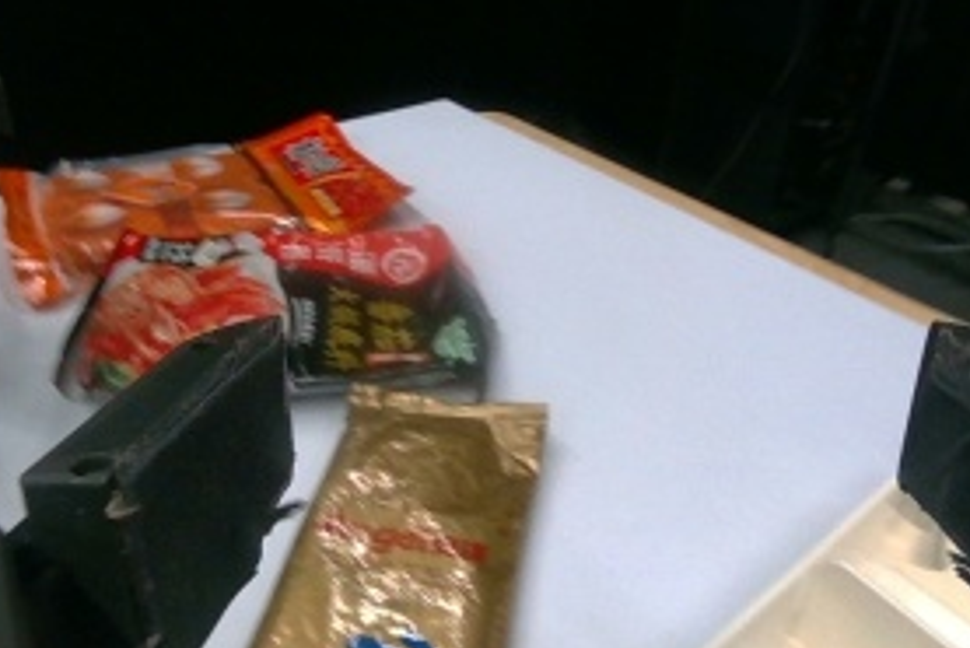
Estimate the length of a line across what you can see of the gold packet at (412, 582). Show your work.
Real span ≈ 8.2 cm
Opposite edges: (292, 558), (508, 602)
Span in pixels = √((508 − 292)² + (602 − 558)²) = 220 px
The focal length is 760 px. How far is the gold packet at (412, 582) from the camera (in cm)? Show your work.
Distance = focal length × real span / span in pixels = 760 × 8.2 / 220 = 28.3 cm
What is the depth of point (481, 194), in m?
0.604
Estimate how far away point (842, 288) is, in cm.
51.7
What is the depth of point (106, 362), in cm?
36.2
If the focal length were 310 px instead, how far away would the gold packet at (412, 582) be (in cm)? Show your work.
Distance = focal length × real span / span in pixels = 310 × 8.2 / 220 = 11.6 cm
